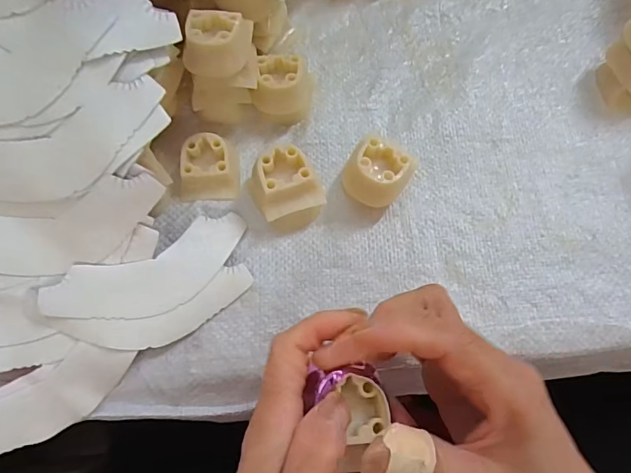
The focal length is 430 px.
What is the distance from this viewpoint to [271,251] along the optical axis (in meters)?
0.269

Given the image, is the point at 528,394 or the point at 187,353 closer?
the point at 528,394

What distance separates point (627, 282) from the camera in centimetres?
26.7

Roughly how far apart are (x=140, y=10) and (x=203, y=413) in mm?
223

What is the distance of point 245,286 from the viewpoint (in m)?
0.258

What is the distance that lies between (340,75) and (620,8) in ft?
0.763

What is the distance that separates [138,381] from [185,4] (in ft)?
0.799

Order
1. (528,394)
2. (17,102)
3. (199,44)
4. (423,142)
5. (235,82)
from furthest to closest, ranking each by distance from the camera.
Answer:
(423,142), (235,82), (199,44), (17,102), (528,394)

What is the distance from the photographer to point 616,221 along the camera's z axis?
28.0 centimetres

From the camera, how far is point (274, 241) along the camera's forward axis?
27.1cm

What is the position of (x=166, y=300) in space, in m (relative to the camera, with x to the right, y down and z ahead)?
(-0.083, 0.036, 0.239)

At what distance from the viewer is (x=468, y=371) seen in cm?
16.2

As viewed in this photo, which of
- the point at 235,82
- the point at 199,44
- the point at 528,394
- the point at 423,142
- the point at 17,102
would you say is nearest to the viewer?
the point at 528,394

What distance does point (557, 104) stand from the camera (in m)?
0.309

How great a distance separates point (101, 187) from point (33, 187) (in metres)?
0.036

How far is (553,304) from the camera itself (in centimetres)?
26.1

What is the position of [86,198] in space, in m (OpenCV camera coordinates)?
(-0.116, -0.019, 0.217)

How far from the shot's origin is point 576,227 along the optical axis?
0.278 meters

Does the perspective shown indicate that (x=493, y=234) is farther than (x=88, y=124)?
Yes

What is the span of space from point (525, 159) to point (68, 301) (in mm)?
296

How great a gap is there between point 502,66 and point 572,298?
173 mm

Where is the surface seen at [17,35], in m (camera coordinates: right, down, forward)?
(-0.147, -0.099, 0.211)
